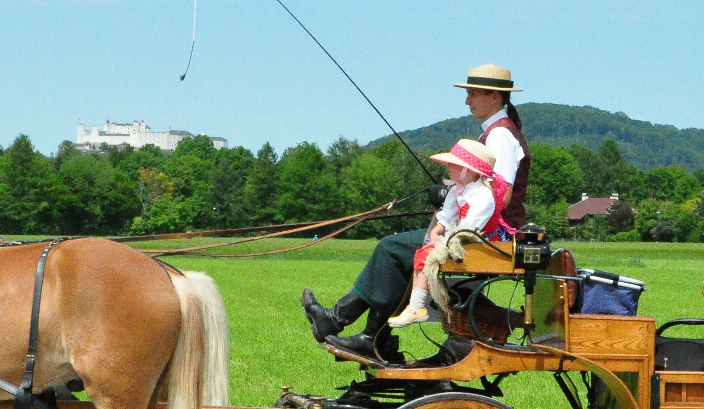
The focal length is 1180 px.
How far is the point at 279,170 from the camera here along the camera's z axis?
6379cm

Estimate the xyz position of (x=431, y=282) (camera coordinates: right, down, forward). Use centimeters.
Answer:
(39, 39, 582)

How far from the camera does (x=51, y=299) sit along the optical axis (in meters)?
6.16

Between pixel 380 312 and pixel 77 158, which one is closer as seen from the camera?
pixel 380 312

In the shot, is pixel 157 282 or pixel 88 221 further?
pixel 88 221

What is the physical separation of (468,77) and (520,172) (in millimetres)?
629

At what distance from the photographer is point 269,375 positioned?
53.2 feet

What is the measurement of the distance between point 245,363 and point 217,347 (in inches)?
445

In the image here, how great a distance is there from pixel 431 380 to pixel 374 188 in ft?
121

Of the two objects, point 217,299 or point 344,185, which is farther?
point 344,185

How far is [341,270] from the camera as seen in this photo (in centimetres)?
4508

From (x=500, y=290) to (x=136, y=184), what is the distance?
4528 centimetres

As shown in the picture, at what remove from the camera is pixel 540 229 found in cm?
568

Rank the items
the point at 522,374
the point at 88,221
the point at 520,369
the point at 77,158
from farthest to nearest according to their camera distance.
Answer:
the point at 77,158, the point at 88,221, the point at 522,374, the point at 520,369

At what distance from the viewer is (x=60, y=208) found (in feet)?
173

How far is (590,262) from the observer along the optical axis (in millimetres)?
50460

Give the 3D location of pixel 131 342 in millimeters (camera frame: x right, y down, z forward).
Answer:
(-1137, 710, 6093)

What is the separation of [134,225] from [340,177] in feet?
87.0

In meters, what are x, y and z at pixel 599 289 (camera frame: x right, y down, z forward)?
(1.27, 0.44, 6.05)

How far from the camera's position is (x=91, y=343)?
20.0 ft

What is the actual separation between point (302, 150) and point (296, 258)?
14.2 metres

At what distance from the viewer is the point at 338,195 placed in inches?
2136

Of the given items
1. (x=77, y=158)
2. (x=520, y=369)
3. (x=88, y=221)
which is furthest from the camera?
(x=77, y=158)
